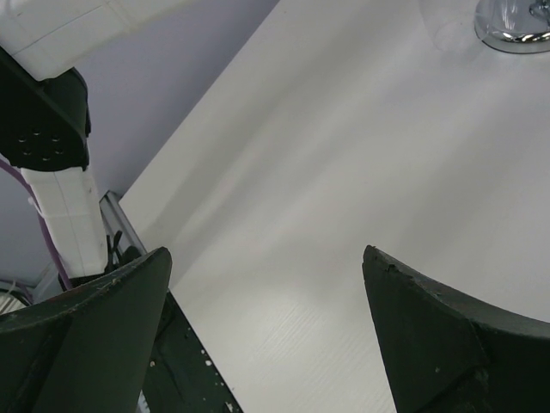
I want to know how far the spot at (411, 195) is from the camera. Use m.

Maybe 0.398 m.

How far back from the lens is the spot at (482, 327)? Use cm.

I'd say 6.8 cm.

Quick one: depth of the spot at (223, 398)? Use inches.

The spot at (223, 398) sits about 16.4 in away.

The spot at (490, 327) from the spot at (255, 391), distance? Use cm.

Best guess: 39.1 cm.

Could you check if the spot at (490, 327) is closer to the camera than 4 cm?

no

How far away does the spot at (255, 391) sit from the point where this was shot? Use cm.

Its depth is about 40.0 cm.

